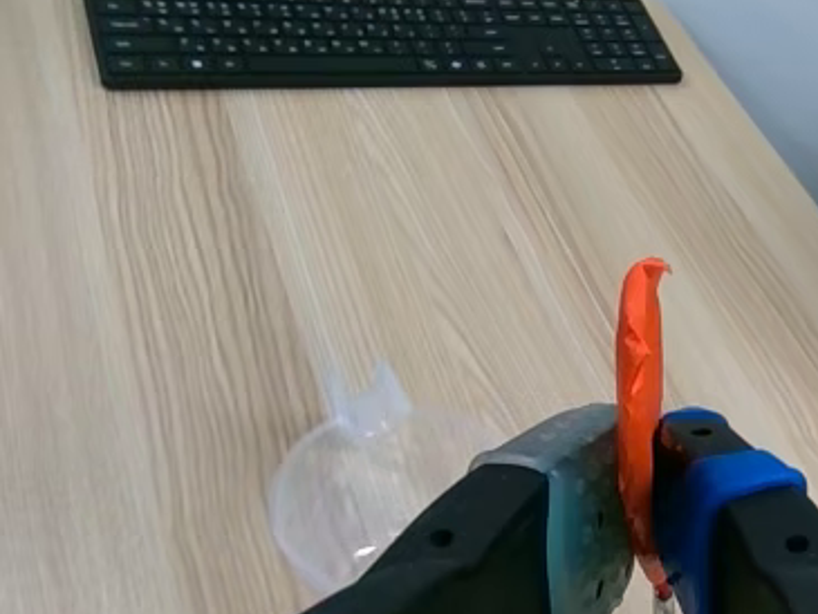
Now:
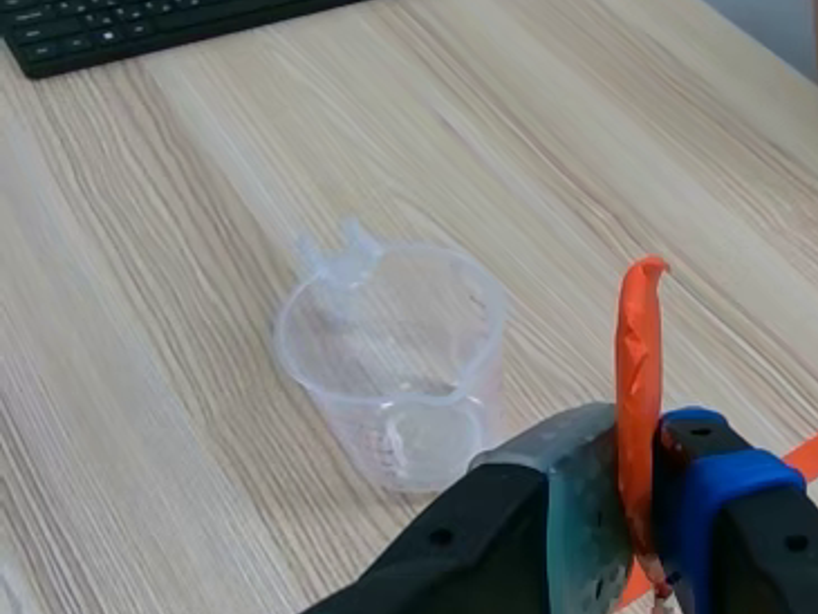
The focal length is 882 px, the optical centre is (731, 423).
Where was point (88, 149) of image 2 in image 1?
[141, 178]
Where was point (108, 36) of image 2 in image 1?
[196, 65]
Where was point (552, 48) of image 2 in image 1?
[631, 183]
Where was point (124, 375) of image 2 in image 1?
[103, 444]
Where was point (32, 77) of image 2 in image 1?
[108, 87]
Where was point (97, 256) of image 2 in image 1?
[114, 300]
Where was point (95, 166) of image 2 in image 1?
[142, 199]
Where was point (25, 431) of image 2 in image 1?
out of view
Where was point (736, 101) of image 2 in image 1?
[798, 287]
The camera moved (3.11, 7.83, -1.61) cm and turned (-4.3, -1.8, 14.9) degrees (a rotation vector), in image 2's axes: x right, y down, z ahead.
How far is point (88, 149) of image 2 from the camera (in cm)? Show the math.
Same point in image 1: (141, 178)
Lens distortion: too large to triangulate
Estimated depth ≈ 53.0 cm
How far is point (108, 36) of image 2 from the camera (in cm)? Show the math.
Same point in image 1: (196, 65)
Lens distortion: too large to triangulate
Estimated depth ≈ 57.7 cm
